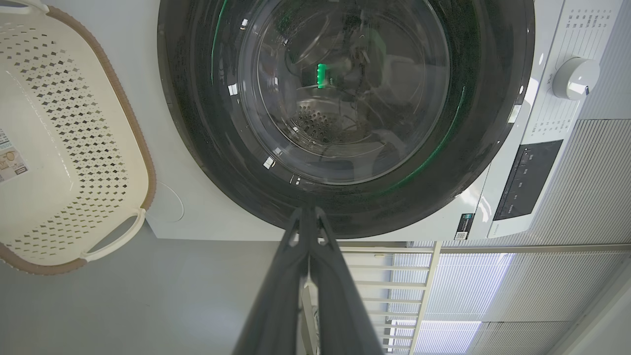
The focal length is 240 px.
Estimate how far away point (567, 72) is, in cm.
26.5
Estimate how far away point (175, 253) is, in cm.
61.2
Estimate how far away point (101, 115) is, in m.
0.35
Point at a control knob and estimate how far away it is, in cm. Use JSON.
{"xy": [574, 78], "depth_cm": 26.5}
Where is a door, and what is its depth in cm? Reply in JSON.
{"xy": [473, 147], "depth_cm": 30.2}
